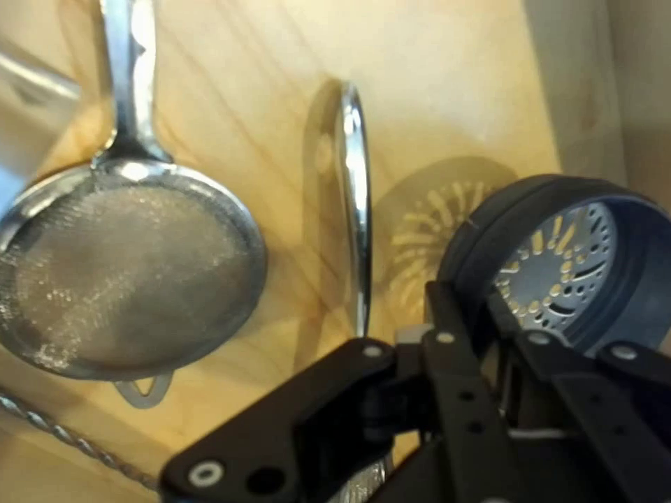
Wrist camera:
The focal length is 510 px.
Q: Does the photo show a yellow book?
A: No.
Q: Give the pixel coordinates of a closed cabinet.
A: Not found.
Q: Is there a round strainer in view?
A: Yes.
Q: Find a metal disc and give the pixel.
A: (x=535, y=280)
